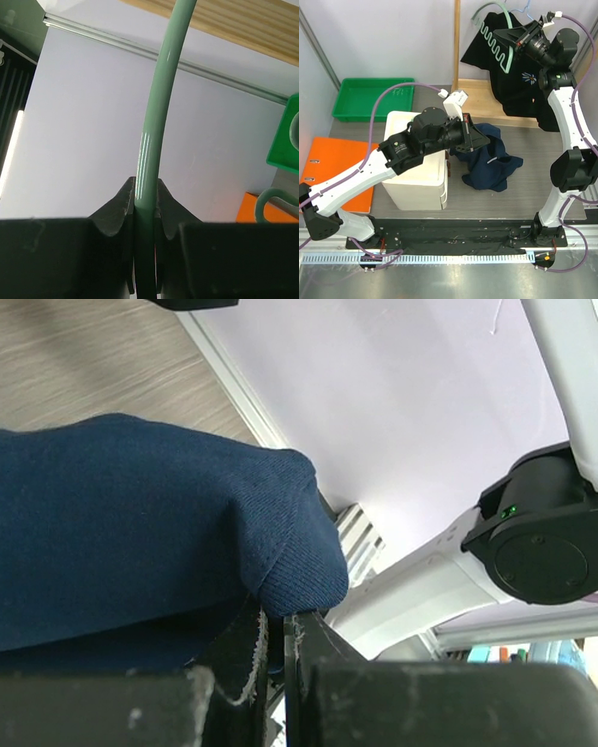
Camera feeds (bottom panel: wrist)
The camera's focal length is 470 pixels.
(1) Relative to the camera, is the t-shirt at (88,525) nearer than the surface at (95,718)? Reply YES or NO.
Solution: NO
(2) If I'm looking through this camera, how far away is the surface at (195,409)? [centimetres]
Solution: approximately 61.7 centimetres
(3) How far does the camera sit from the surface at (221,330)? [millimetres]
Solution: approximately 726 millimetres
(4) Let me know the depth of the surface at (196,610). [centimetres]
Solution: approximately 16.5 centimetres
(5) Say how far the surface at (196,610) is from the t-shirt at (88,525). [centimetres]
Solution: approximately 4.6 centimetres
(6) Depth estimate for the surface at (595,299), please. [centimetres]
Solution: approximately 20.9 centimetres
